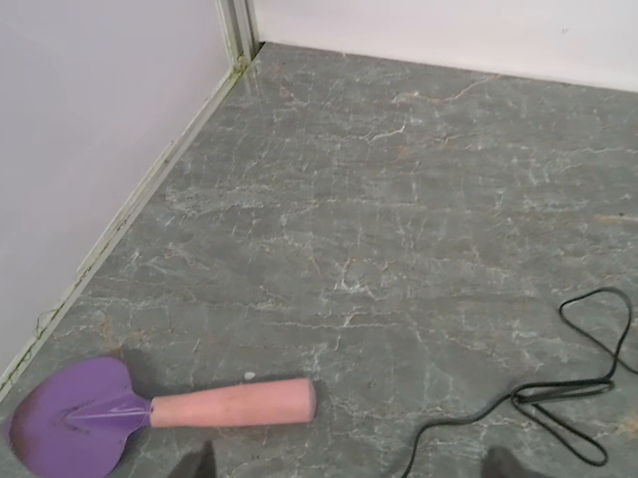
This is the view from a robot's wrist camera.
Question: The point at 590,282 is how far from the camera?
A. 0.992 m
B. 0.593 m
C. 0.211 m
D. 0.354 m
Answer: D.

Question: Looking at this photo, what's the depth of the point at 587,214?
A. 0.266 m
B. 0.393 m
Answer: B.

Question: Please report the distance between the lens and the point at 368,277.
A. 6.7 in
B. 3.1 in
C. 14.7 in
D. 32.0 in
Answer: C.

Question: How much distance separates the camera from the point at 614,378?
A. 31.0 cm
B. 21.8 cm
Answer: A.

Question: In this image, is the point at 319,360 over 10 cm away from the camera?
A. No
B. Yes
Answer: B.

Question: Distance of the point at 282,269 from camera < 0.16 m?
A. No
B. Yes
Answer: A.

